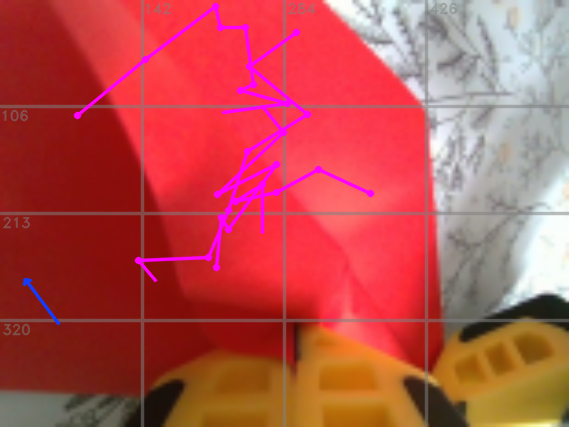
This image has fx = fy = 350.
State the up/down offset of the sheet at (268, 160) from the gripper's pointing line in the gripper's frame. 4.7 centimetres up.
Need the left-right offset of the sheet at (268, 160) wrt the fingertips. 0.7 centimetres left.
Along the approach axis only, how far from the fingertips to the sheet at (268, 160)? Around 1.3 centimetres.
